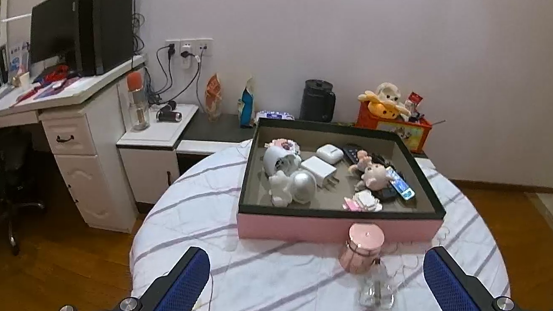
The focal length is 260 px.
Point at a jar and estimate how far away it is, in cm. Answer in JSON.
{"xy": [361, 249], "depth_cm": 28.2}
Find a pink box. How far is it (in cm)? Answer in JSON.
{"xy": [321, 221], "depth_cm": 31.2}
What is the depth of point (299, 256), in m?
0.312
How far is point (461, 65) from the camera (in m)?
1.218
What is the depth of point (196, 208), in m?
0.341
